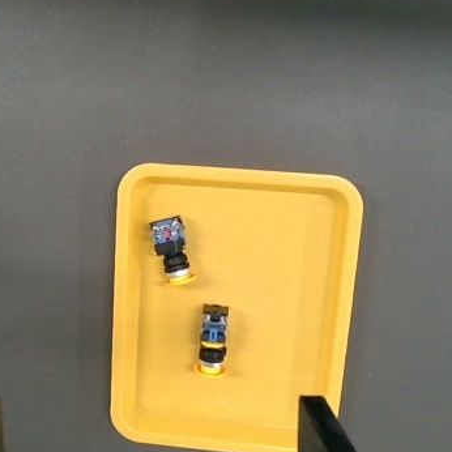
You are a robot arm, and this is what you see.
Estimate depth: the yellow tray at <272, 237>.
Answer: I'd say 58.3cm.
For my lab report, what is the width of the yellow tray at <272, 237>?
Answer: Approximately 26.8cm.
